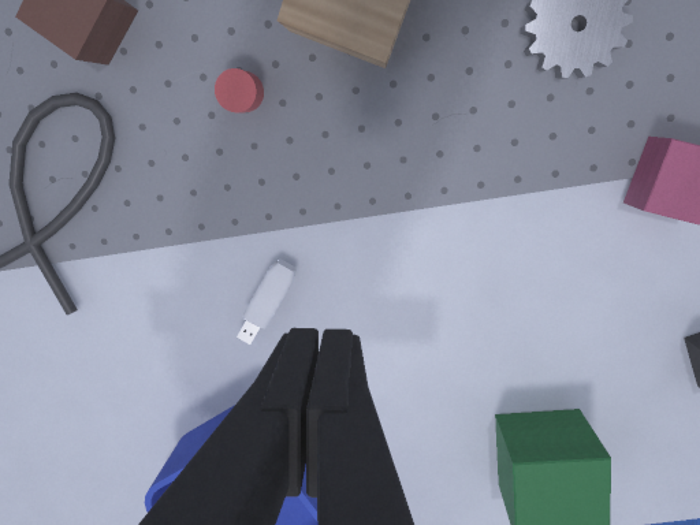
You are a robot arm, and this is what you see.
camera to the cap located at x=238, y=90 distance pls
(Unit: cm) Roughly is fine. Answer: Around 24 centimeters.
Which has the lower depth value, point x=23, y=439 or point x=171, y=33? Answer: Point x=171, y=33, it seems.
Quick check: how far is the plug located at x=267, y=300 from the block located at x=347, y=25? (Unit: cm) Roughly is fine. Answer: Just about 13 centimeters.
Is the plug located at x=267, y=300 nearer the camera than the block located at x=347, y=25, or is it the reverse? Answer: the block
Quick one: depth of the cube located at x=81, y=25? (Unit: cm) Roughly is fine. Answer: Roughly 23 centimeters.
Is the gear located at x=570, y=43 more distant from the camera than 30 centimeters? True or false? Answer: False
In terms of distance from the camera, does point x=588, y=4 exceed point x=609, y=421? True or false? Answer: False
